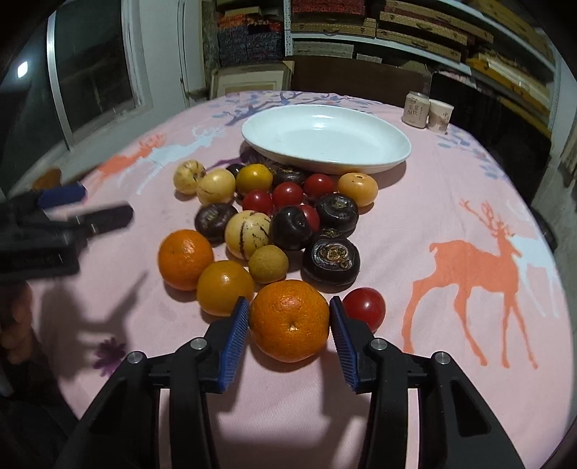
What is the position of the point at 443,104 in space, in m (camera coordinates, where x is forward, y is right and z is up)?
(0.377, 0.389, 0.360)

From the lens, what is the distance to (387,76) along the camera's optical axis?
0.935 meters

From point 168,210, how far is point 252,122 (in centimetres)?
20.2

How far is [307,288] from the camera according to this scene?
4.58 inches

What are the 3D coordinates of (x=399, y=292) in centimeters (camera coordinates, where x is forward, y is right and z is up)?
(15.4, 8.4, -3.6)

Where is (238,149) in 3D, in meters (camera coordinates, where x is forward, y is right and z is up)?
(0.317, -0.081, 0.152)

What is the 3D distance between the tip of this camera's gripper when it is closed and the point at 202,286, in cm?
5.7

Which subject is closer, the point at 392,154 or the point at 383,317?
the point at 383,317

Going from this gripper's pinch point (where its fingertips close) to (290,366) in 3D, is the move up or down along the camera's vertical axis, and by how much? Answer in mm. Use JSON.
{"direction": "down", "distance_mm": 37}

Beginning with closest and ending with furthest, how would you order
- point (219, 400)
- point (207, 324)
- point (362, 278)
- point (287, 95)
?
point (219, 400) → point (207, 324) → point (362, 278) → point (287, 95)

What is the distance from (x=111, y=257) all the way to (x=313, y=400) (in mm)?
229

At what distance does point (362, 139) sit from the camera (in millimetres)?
331

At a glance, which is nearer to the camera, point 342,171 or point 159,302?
point 159,302

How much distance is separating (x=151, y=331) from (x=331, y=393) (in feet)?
0.431

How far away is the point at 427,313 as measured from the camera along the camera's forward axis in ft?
0.459

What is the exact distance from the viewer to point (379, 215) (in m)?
0.214

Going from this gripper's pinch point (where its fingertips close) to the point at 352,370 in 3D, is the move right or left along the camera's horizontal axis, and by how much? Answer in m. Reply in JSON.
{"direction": "right", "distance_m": 0.021}

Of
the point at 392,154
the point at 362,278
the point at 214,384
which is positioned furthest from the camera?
the point at 392,154

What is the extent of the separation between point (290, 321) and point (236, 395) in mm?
63

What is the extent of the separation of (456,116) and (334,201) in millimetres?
1307

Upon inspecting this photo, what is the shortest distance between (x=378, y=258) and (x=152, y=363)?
0.570ft

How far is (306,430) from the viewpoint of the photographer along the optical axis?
94 mm

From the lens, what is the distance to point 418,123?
0.425m

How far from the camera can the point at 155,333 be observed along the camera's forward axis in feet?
0.432

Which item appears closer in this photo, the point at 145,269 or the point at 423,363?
the point at 423,363

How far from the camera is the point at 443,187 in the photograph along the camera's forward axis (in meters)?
0.255

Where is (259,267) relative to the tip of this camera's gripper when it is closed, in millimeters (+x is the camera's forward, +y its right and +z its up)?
(21, -22, 22)
